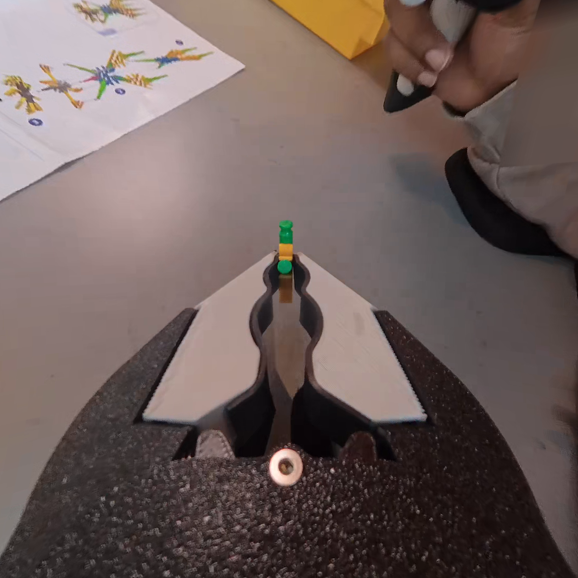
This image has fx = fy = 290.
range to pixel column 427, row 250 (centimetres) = 23.8
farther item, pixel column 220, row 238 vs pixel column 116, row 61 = pixel column 116, row 61
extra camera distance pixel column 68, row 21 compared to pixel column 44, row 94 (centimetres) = 3.3
